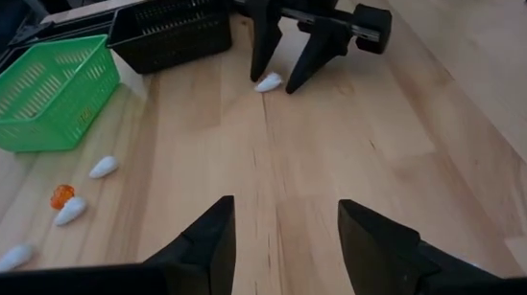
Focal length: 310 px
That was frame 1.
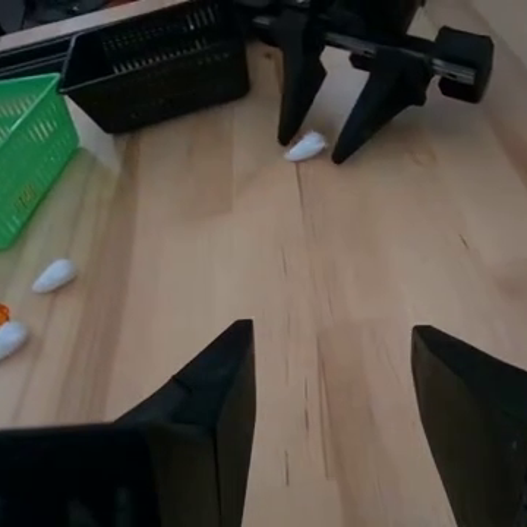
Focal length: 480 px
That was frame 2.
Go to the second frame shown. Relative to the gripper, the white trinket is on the left.
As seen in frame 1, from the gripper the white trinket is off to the left.
